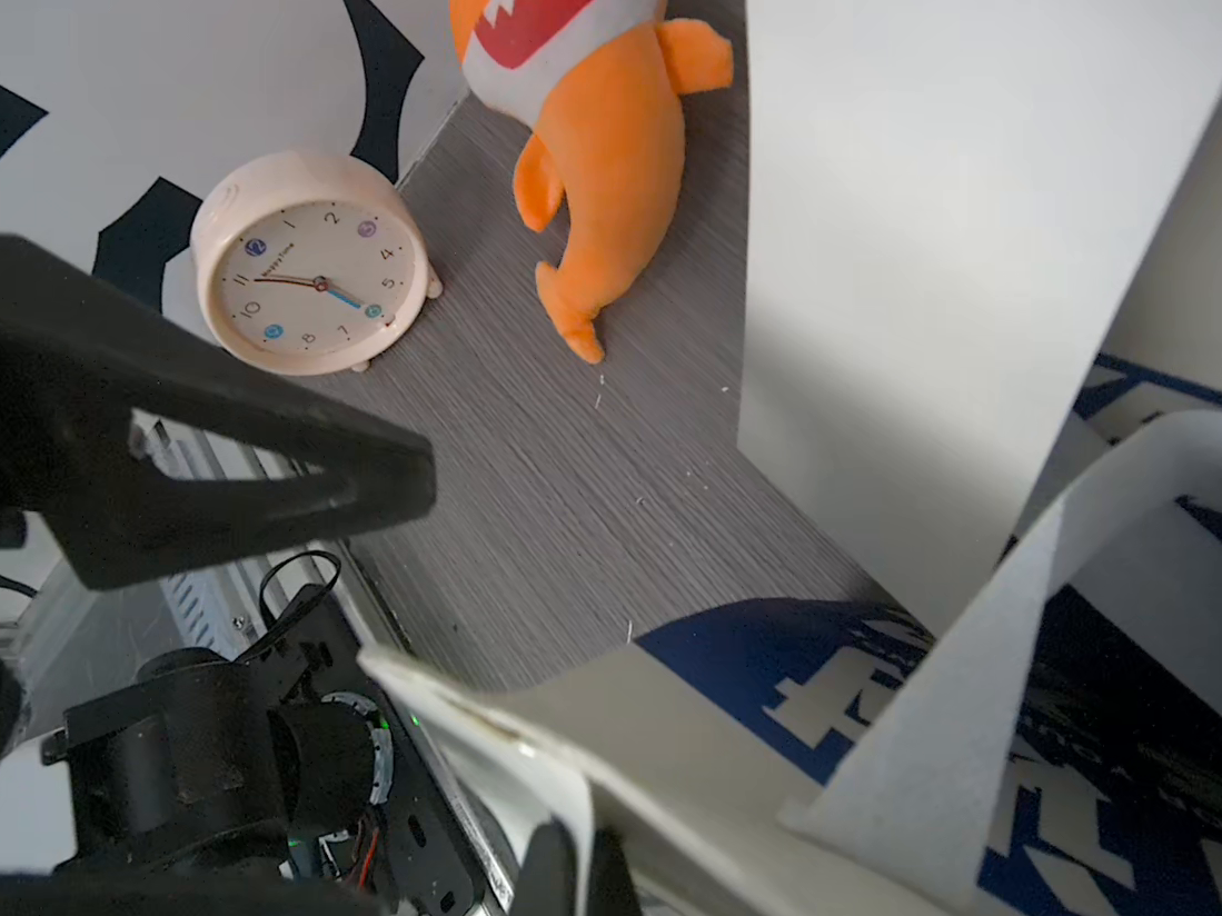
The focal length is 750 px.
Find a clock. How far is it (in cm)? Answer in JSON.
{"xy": [313, 260], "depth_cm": 41.5}
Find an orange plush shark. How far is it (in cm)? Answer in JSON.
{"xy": [587, 110], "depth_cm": 36.3}
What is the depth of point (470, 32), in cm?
38.0
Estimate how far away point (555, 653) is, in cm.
37.7
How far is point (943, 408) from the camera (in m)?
0.123
